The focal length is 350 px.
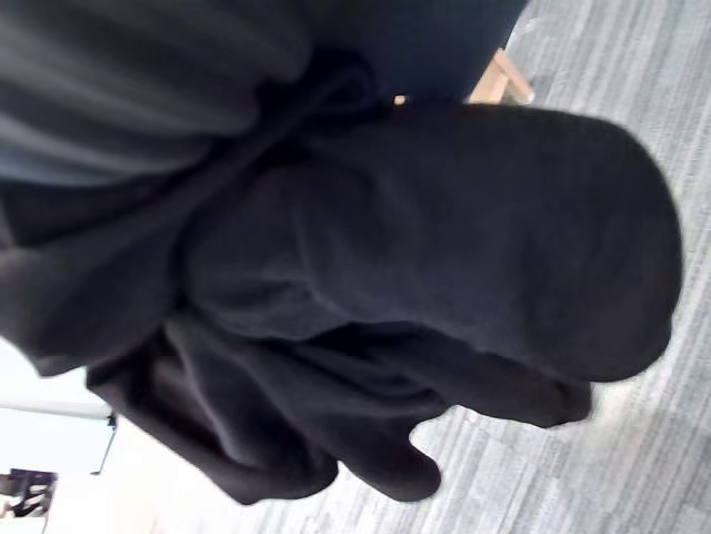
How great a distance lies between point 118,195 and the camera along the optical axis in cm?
6.1

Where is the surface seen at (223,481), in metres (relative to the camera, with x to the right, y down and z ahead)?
(-0.037, 0.058, 0.104)

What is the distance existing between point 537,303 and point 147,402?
101 millimetres

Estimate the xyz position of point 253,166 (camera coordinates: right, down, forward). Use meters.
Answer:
(-0.018, -0.023, 0.067)

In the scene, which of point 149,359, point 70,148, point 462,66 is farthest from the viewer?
point 149,359

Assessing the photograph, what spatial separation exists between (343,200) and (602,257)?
1.74 inches

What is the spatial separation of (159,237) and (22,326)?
29 mm

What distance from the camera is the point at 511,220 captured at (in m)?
0.058

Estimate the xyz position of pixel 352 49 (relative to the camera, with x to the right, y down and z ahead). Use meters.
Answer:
(0.001, -0.043, 0.063)

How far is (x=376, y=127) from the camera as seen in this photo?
0.065m

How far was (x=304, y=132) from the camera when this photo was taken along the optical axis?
0.068m

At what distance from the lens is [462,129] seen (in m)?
0.061

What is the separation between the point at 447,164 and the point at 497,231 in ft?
0.048

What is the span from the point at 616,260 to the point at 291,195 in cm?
5.6

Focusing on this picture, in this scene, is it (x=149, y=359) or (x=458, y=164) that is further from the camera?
(x=149, y=359)

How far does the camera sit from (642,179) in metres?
0.055

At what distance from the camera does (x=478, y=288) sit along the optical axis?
60 millimetres

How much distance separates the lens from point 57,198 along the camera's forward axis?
0.060m

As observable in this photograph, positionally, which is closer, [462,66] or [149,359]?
[462,66]

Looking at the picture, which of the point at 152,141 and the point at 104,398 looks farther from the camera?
the point at 104,398

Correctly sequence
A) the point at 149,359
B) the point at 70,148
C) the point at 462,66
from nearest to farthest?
the point at 70,148, the point at 462,66, the point at 149,359

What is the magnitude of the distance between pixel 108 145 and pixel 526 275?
6.8 centimetres

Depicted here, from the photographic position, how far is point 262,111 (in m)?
0.062
